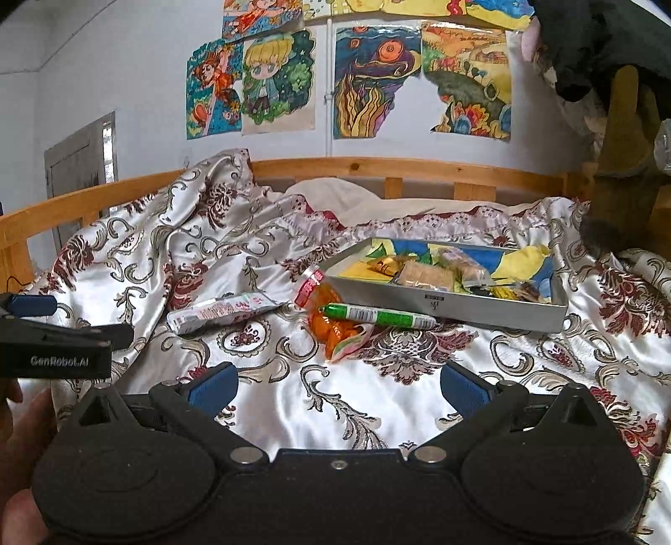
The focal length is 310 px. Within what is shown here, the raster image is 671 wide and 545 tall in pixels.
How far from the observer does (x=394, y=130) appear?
80.2 cm

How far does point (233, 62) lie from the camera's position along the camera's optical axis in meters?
0.808

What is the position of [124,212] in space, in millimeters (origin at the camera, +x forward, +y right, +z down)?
(490, -417, -149)

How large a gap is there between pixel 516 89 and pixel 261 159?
2.675ft

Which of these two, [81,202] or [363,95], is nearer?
[81,202]

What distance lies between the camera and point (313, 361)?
0.321 meters

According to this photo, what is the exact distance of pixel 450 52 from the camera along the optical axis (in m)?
0.661

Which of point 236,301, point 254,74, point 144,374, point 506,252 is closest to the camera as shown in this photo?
point 144,374

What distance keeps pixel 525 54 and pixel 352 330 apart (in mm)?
703

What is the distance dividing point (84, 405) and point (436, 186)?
0.847m

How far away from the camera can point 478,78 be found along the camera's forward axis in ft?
2.207

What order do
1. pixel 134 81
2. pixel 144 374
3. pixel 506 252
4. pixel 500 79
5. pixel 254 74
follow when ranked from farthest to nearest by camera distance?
pixel 134 81 → pixel 254 74 → pixel 500 79 → pixel 506 252 → pixel 144 374

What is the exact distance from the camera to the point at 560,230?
0.505 meters

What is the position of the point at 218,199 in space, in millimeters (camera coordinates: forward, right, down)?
(692, -292, -217)

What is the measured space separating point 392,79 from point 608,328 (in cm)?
81.2

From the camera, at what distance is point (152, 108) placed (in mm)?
935

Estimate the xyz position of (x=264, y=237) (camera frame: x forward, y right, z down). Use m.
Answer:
(0.610, -0.151, -0.105)

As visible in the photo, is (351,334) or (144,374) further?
(351,334)

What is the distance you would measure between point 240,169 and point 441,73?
0.627 m

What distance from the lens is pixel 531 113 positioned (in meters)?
0.667

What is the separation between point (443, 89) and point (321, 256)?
60.3cm

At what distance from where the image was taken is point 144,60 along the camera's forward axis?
0.853m

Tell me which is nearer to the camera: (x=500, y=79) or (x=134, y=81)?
(x=500, y=79)
